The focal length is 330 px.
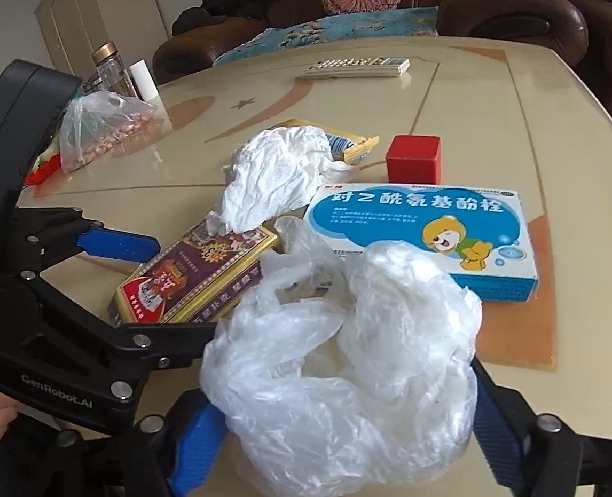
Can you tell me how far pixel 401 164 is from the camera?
0.169 m

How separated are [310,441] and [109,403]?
6.2 centimetres

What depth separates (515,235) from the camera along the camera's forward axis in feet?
0.401

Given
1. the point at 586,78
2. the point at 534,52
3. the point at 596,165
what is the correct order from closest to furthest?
the point at 596,165 → the point at 534,52 → the point at 586,78

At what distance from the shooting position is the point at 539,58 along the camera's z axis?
1.186 ft

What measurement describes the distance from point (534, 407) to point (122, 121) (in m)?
0.652

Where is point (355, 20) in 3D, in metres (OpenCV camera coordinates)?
(0.152, -0.857, 0.999)

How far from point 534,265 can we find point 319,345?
0.094 metres

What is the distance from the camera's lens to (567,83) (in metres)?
0.283

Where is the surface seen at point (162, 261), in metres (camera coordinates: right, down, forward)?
(-0.082, 0.006, 0.175)

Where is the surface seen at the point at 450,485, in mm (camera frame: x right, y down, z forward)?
(46, 80, 81)

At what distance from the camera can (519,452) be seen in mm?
54

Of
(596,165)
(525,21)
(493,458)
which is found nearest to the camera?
(493,458)

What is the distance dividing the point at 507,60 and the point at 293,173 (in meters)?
0.435

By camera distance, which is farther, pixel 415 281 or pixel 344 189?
pixel 344 189

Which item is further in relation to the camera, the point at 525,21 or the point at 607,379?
the point at 525,21

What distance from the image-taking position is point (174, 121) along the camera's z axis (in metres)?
0.465

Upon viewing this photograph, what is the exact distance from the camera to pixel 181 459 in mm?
64

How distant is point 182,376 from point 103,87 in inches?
34.46

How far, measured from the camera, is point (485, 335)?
0.381ft

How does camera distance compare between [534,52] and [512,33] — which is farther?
[512,33]

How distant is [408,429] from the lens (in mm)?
70
